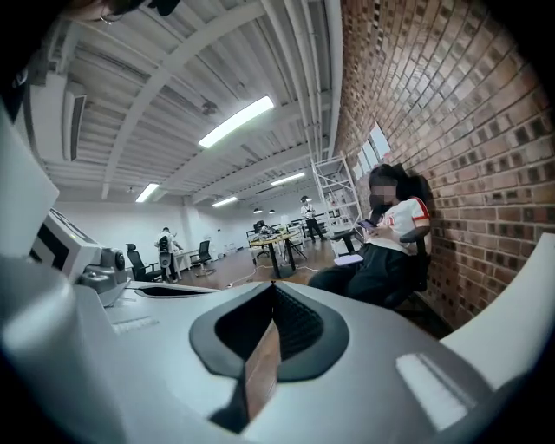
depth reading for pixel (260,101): 1.2m.
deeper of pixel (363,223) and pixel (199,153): Pixel (199,153).
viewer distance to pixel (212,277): 2.9m.
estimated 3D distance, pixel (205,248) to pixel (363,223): 3.9m.
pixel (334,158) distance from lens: 2.1m.
